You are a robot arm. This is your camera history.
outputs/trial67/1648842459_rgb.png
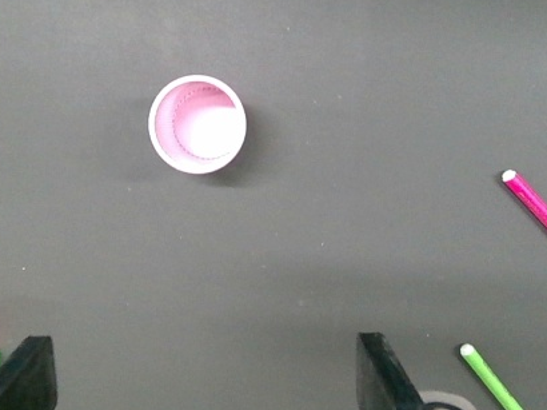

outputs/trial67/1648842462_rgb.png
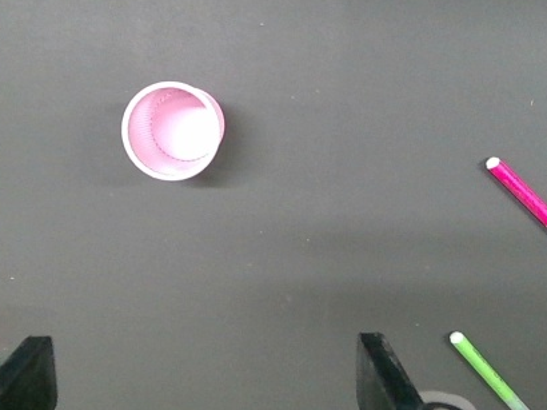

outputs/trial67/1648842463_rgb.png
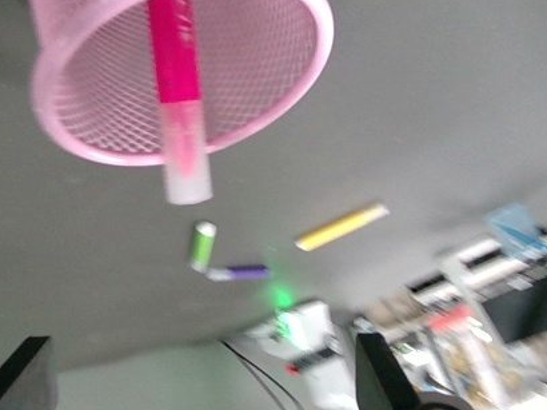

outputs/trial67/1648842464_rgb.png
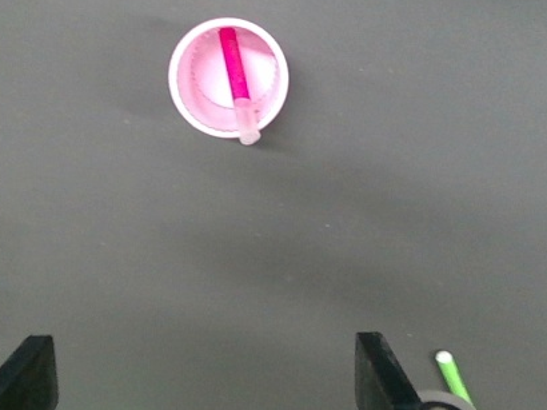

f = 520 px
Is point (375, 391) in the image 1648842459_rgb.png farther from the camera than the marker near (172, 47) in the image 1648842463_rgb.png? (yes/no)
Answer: no
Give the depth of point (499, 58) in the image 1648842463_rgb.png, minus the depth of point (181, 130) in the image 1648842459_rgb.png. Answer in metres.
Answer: -0.12
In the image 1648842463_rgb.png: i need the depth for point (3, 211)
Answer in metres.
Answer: 0.36
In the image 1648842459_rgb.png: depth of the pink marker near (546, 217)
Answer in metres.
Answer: 0.57
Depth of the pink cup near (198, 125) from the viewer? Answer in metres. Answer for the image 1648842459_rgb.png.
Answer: 0.55
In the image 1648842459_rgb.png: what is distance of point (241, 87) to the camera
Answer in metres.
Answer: 0.55
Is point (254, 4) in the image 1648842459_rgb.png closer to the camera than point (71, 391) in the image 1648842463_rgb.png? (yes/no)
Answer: yes
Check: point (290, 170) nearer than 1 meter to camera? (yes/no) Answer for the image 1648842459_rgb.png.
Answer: yes
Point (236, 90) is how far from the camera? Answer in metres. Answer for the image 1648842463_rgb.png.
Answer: 0.19
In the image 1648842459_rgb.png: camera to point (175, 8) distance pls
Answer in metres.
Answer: 0.54
